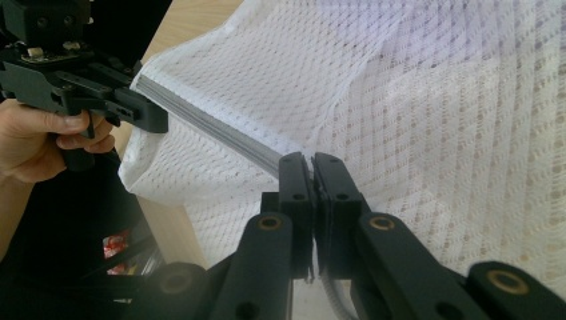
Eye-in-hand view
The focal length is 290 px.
* **nearest to cam (point (554, 210)|point (393, 51)):** Point (554, 210).
* **point (554, 210)–point (66, 262) distance:** 163.8 centimetres.
* **point (234, 124) depth (from camera):** 13.9 centimetres.
